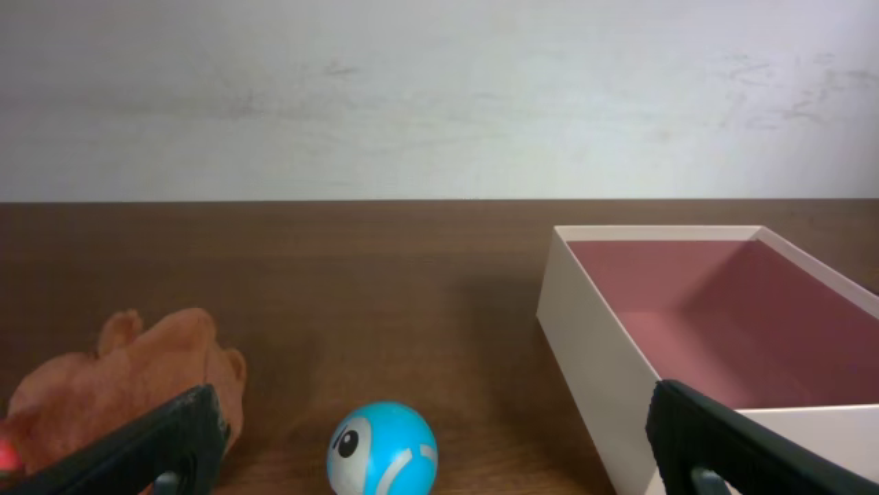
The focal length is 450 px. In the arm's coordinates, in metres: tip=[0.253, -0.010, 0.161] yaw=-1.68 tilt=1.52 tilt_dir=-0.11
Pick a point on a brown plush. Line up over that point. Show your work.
Brown plush: pixel (87, 392)
Going straight down, the gripper lands: below the picture
Error right in the picture ≈ -0.172 m
Error up in the picture ≈ 0.091 m
Picture right, in the arm's axes = (cos(yaw), sin(yaw)) = (cos(-1.68), sin(-1.68)) = (-0.109, -0.994)
Picture up, in the arm's axes = (-sin(yaw), cos(yaw)) = (0.994, -0.109)
Move = error right · picture right + error up · picture up = -0.172 · (-0.109, -0.994) + 0.091 · (0.994, -0.109) = (0.109, 0.161) m
Target = tip + move = (0.253, -0.010) + (0.109, 0.161) = (0.362, 0.151) m
Length of the move = √(0.109² + 0.161²) = 0.194 m
Lined up to begin with (within 0.02 m)? 0.194 ≥ 0.02, so no
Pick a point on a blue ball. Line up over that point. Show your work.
Blue ball: pixel (382, 459)
Going straight down, the gripper lands: below the picture
Error right in the picture ≈ -0.022 m
Error up in the picture ≈ 0.072 m
Picture right, in the arm's axes = (cos(yaw), sin(yaw)) = (cos(-1.68), sin(-1.68)) = (-0.109, -0.994)
Picture up, in the arm's axes = (-sin(yaw), cos(yaw)) = (0.994, -0.109)
Move = error right · picture right + error up · picture up = -0.022 · (-0.109, -0.994) + 0.072 · (0.994, -0.109) = (0.074, 0.014) m
Target = tip + move = (0.253, -0.010) + (0.074, 0.014) = (0.327, 0.004) m
Length of the move = √(0.074² + 0.014²) = 0.075 m
Lined up to begin with (within 0.02 m)? 0.075 ≥ 0.02, so no
